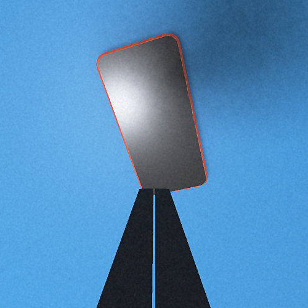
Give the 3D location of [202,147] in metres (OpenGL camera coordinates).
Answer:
(0.049, 0.007, -0.225)

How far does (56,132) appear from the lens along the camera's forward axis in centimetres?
22.3

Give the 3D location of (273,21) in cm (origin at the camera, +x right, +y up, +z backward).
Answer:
(9.5, 10.6, -17.4)

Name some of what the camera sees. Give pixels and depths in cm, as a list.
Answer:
- phone (154, 112): 20.2 cm

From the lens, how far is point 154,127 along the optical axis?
0.208 metres

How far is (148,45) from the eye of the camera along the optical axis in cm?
17.7

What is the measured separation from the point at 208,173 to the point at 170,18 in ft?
0.495

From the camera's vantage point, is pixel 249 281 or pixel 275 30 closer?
pixel 275 30

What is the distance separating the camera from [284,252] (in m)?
0.286

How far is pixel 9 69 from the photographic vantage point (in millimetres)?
198

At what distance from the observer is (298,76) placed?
7.53 inches

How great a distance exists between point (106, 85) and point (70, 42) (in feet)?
0.149

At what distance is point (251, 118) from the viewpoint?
0.209m

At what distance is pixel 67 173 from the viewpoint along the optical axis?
0.802ft

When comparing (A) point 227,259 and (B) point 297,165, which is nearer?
(B) point 297,165

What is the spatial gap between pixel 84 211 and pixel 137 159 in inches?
4.04

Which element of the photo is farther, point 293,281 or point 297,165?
point 293,281

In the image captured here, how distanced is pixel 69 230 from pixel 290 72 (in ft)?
0.972
